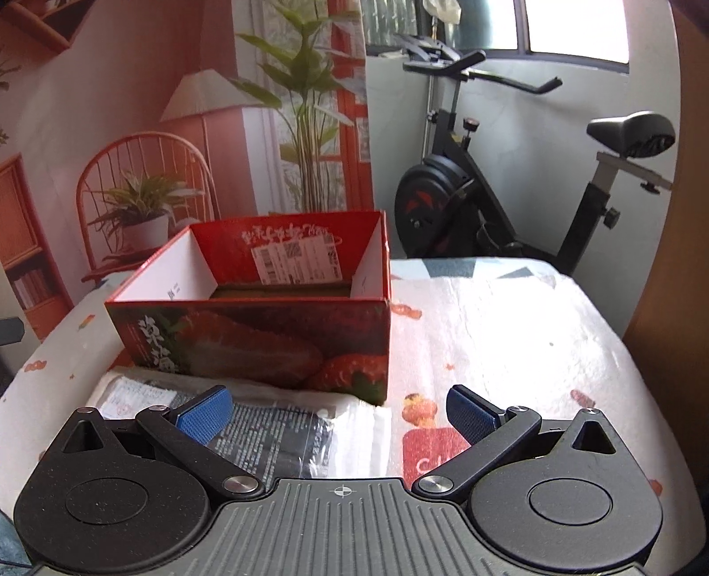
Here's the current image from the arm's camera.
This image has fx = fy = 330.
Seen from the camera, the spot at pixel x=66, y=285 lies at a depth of 74.9 cm.
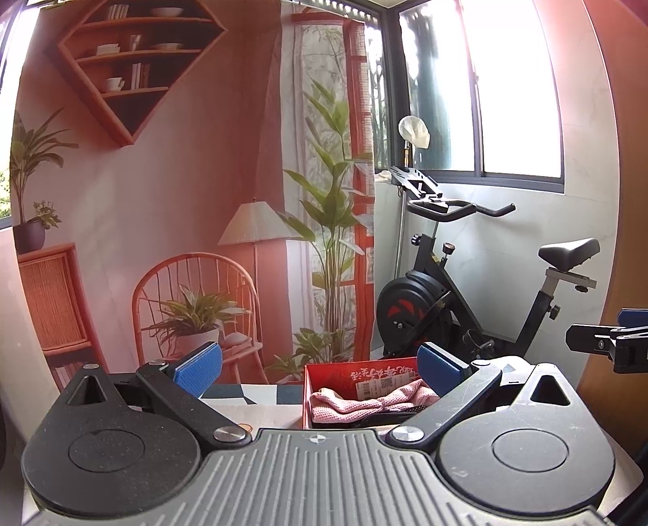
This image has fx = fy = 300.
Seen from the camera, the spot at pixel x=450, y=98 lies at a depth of 144.0 cm.
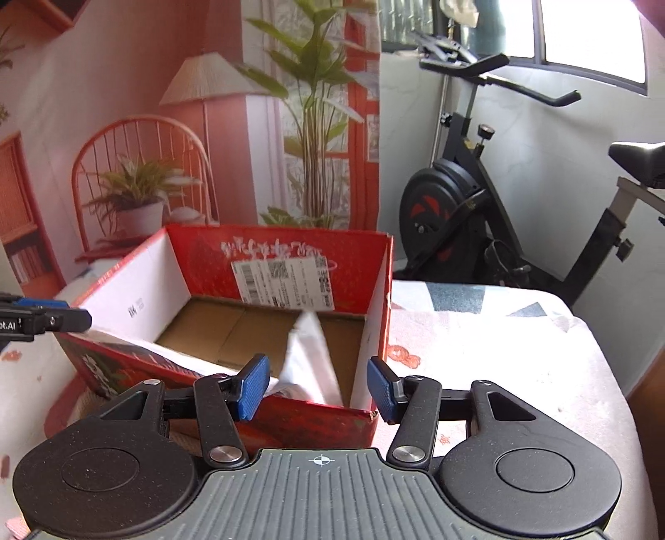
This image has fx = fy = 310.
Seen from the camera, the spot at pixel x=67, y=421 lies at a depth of 26.5 cm.
